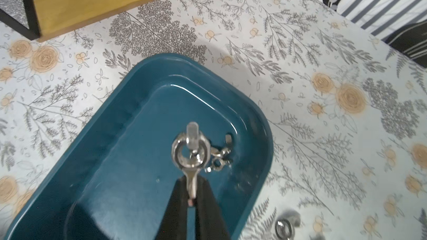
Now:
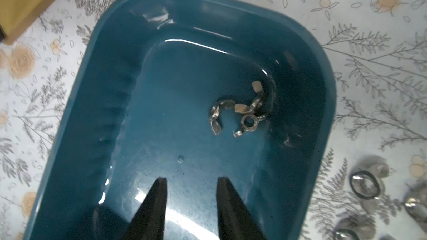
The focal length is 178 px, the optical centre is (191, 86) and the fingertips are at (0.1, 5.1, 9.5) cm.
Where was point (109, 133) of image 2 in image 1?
[108, 142]
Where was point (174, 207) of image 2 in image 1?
[140, 220]
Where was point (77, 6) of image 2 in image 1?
[110, 35]
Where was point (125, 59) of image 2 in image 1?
[141, 90]
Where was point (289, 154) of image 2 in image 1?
[239, 195]
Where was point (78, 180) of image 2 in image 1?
[73, 174]
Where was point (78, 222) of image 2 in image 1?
[56, 214]
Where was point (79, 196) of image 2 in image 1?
[66, 190]
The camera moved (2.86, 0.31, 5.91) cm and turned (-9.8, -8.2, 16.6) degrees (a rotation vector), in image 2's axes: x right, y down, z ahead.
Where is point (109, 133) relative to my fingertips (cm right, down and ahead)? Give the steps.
Match in image 1: (108, 142)
Lens distortion: small
Without the rotation = (108, 142) rotated by (9.8, 8.2, -16.6) degrees = (153, 124)
Disparity in x = 153 − 109 = 44 px
Pixels from centre = 153 − 191 = -38 px
Depth = (focal length × move right − pixels from centre × move ahead) / disparity = (178 × 2.86 − (-38) × 5.91) / 44 = (509.08 − (-224.58)) / 44 = 733.66 / 44 = 16.7 cm
Right of the camera ≈ -7.7 cm
Down from the camera ≈ 4.1 cm
Offset = (right, down, depth) − fingertips = (-7.7, 4.1, 16.7) − (0.1, 5.1, 9.5) = (-7.8, -1.0, 7.2) cm
Between the fingers? no
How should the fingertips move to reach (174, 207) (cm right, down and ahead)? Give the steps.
Match in image 1: (140, 220)
Lens distortion: small, but non-square pixels can throw off triangulation
Depth ≈ 17.1 cm
Right of the camera ≈ -1.6 cm
Down from the camera ≈ 10.8 cm
Offset = (right, down, depth) − fingertips = (-1.6, 10.8, 17.1) − (0.1, 5.1, 9.5) = (-1.7, 5.7, 7.6) cm
Between the fingers? no
